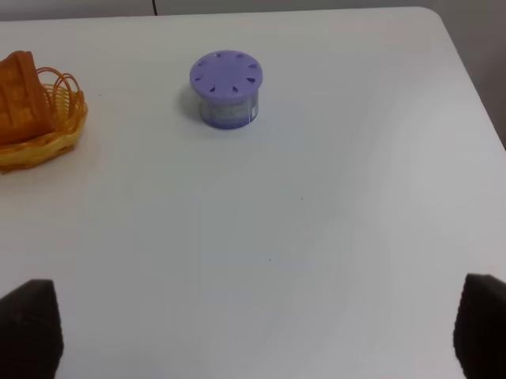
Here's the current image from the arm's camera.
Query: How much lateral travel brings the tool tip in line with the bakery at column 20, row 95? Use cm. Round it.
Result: Left: 23 centimeters.
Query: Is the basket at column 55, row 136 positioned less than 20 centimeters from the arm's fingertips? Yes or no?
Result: No.
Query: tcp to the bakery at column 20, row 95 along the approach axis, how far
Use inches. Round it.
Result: 15 inches.
